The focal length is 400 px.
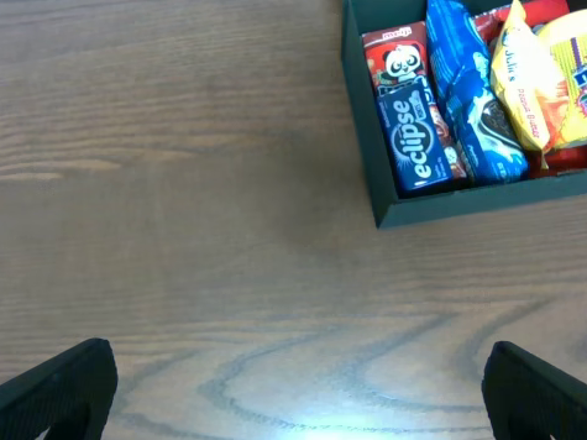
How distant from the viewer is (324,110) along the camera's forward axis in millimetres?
389

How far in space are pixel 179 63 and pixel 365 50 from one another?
19.5 cm

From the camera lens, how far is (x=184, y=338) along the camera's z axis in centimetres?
34.7

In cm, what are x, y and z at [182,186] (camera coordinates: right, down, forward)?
(-10.6, -3.2, 38.2)

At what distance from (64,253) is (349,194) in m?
0.270

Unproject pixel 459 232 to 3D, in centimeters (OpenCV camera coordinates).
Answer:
(14.5, 1.1, 35.0)

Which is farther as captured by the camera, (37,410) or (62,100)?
(62,100)

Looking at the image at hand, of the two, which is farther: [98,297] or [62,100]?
[62,100]

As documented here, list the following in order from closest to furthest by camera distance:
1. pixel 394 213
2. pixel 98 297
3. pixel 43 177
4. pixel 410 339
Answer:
1. pixel 394 213
2. pixel 410 339
3. pixel 98 297
4. pixel 43 177

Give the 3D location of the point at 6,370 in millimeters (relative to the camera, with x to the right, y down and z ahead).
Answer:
(-254, 133, 353)

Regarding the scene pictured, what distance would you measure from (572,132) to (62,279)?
0.442 metres

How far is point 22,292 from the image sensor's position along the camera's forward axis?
369 millimetres

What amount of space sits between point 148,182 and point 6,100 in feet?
0.625

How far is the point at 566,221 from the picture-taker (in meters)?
0.344

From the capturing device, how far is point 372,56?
33.7 cm

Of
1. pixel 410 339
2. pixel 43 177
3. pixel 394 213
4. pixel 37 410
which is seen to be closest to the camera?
pixel 37 410

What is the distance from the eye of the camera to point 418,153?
11.66 inches

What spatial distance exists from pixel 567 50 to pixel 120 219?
0.394m

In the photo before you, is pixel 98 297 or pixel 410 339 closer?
pixel 410 339

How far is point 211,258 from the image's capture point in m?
0.362

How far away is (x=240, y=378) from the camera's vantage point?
0.335 meters

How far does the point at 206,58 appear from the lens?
1.359 feet

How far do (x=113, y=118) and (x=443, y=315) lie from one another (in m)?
0.366
